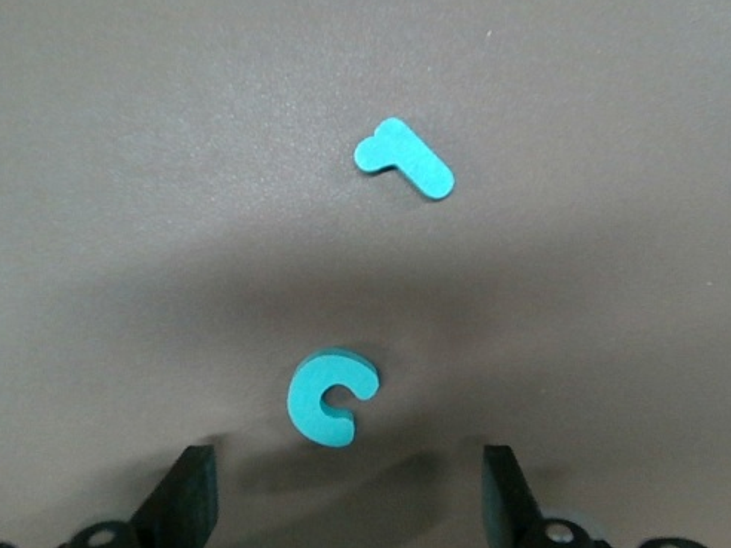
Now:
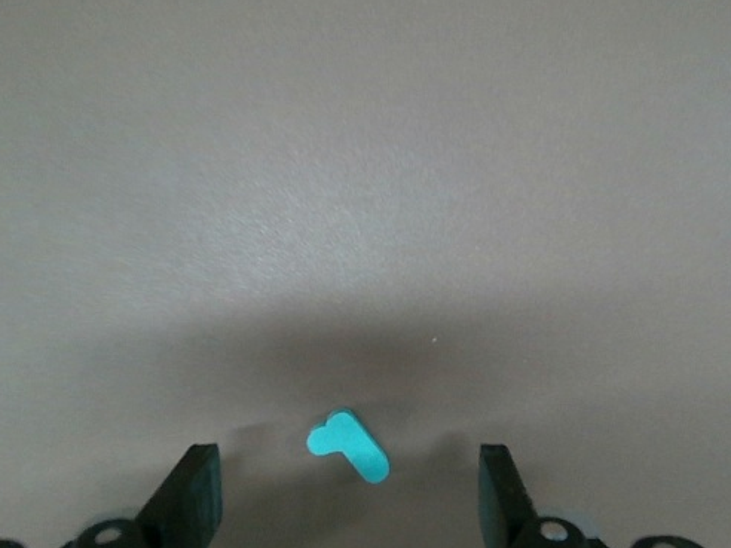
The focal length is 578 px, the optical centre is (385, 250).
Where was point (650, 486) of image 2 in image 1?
out of view
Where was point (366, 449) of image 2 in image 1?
[425, 157]
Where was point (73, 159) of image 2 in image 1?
out of view
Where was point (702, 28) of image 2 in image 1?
out of view
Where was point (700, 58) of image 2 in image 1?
out of view
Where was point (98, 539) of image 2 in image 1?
on the gripper
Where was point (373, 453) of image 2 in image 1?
[434, 161]
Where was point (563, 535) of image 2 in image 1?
on the gripper
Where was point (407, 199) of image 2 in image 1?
out of view
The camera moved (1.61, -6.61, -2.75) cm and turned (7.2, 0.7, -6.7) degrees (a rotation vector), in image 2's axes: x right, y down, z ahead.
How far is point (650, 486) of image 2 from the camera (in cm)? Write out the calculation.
Match in image 1: out of view, so can't triangulate
Depth ≈ 19.4 cm
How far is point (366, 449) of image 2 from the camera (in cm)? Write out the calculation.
Match in image 1: (425, 157)
Lens distortion: small
Corrected for the turn = (425, 157) rotated by (-7.2, -0.7, 6.7) degrees = (424, 235)
Parallax in y = 235 - 449 = -214 px
Pixels from centre = 235 - 250 = -15 px
Depth = (focal length × move down - pixels from centre × move ahead) / parallax = (578 × (-6.61) - (-15) × (-2.75)) / (-214) = (-3820.58 - 41.25) / (-214) = -3861.83 / (-214) = 18.0 cm
